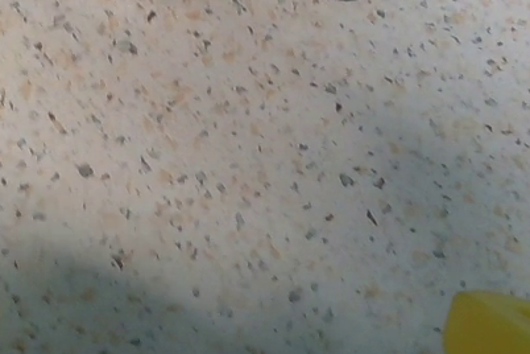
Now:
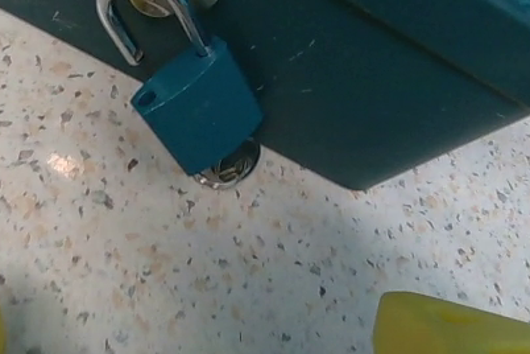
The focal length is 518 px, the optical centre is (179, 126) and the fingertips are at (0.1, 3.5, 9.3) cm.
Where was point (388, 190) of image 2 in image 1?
[408, 12]
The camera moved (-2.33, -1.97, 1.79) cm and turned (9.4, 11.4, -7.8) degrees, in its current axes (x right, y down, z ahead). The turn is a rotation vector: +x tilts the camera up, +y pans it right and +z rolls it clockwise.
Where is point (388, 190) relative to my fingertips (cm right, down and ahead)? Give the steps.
Match in image 1: (408, 12)
Lens distortion: small
With the camera's turn undone = (408, 12) rotated by (-9.4, -11.4, 7.8) degrees = (297, 126)
Parallax in x = 297 - 388 = -91 px
Pixels from centre = 297 - 179 = 118 px
Depth = (focal length × move right - pixels from centre × move ahead) / parallax = (518 × (-2.33) - 118 × 1.79) / (-91) = (-1206.94 - 211.22) / (-91) = -1418.16 / (-91) = 15.6 cm
Right of the camera = (x - centre x) × depth / focal length = (388 - 179) × 15.6 / 518 = 6.3 cm
Down from the camera = (y - centre y) × depth / focal length = (190 - 126) × 15.6 / 518 = 1.9 cm
Offset = (right, down, depth) - fingertips = (6.3, 1.9, 15.6) - (0.1, 3.5, 9.3) = (6.2, -1.6, 6.3) cm
Would the fingertips close on that exact spot? no
